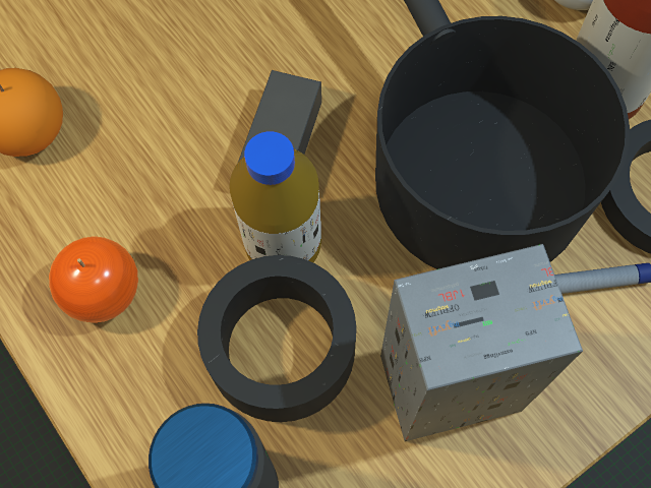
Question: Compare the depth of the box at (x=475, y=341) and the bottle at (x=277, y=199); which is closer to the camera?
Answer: the box

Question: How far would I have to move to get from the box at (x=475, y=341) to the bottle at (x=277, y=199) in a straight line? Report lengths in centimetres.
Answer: 16.0 centimeters

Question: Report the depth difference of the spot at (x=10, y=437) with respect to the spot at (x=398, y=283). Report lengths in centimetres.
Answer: 77.4 centimeters

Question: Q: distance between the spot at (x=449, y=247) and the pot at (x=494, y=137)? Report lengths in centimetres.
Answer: 13.1 centimeters

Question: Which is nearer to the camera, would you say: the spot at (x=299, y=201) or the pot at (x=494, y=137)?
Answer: the spot at (x=299, y=201)

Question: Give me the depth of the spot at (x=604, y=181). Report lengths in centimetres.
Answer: 60.3 centimeters

